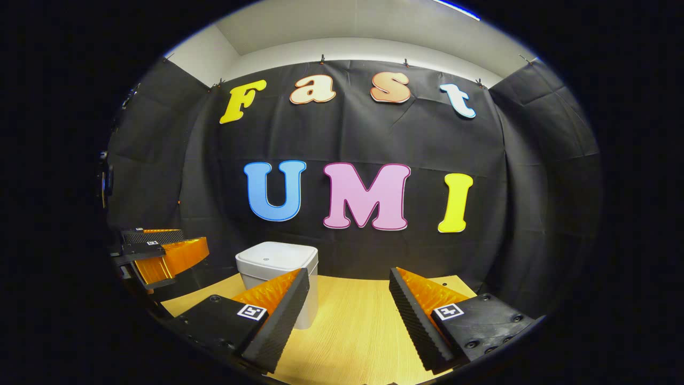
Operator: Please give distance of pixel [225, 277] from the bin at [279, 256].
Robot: 687 mm
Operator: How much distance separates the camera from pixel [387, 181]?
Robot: 669 mm
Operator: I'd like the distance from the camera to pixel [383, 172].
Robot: 668 mm
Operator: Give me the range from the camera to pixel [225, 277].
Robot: 714 mm
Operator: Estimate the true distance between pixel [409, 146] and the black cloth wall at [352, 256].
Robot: 618 mm
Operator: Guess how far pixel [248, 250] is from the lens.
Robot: 448 mm
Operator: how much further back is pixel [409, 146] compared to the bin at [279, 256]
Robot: 222 mm
